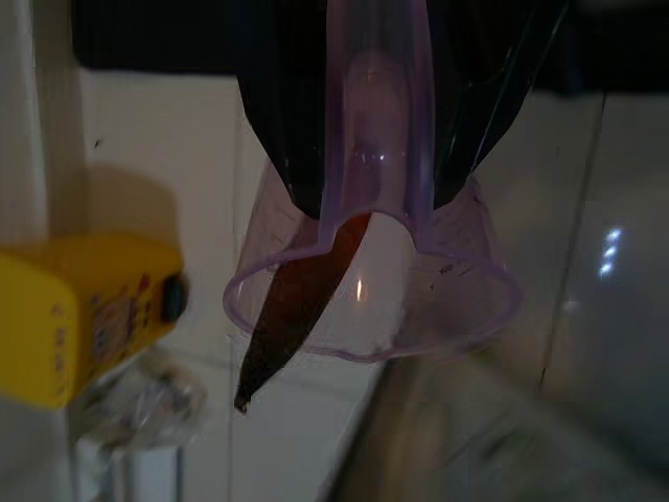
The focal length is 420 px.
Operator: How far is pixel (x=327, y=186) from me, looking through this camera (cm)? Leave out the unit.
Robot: 7.8
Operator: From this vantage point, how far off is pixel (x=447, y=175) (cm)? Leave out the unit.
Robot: 8.0
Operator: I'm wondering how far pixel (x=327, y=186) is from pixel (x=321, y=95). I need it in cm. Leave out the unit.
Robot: 1.7
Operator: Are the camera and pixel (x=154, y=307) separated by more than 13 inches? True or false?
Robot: true
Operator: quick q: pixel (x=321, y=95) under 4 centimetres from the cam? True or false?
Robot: false
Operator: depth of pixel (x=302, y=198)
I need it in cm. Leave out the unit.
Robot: 8.1
